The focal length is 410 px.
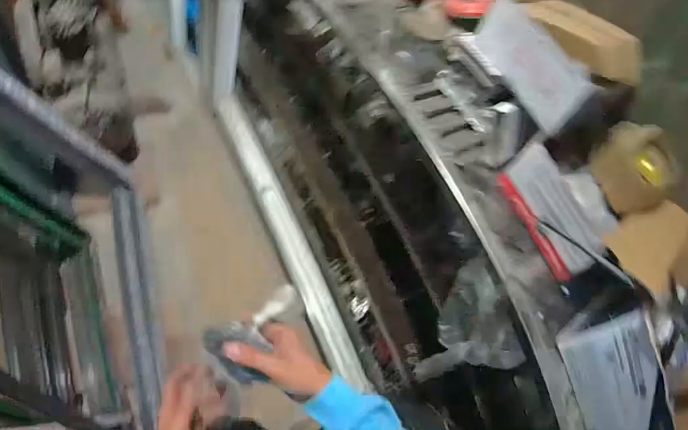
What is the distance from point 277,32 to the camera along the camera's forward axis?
1227 millimetres

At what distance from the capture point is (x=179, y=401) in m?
0.42

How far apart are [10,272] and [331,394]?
59.41 inches

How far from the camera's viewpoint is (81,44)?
1023 millimetres

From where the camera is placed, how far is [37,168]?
0.97 meters

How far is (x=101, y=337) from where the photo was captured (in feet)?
3.84

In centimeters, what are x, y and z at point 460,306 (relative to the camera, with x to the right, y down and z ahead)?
(23.8, 17.5, 77.5)

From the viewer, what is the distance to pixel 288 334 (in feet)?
1.56

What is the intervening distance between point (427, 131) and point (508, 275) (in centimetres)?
27.0

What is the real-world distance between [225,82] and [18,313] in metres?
1.29

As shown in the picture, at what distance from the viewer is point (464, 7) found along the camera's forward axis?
0.74 metres

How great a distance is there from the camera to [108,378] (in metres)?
1.10

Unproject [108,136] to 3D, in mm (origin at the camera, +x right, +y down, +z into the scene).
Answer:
(-815, -288, 1249)

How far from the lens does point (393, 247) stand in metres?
1.01

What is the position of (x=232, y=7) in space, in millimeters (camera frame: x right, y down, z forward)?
(-357, -751, 1294)
